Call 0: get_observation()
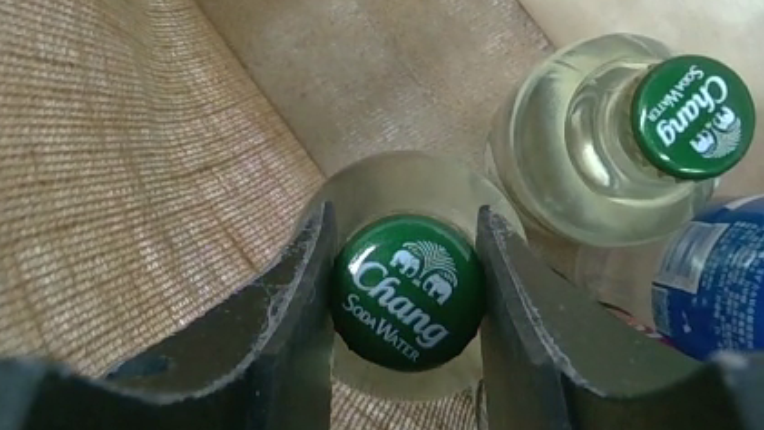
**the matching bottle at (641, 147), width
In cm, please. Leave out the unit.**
6.1

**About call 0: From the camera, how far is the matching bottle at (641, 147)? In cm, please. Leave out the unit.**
15.0

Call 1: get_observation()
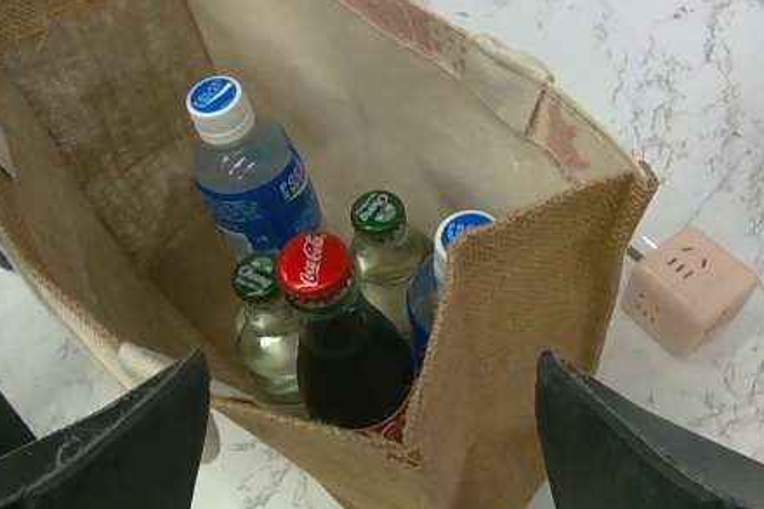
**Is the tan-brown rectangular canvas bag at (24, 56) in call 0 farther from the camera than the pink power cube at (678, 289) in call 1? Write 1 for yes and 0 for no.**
0

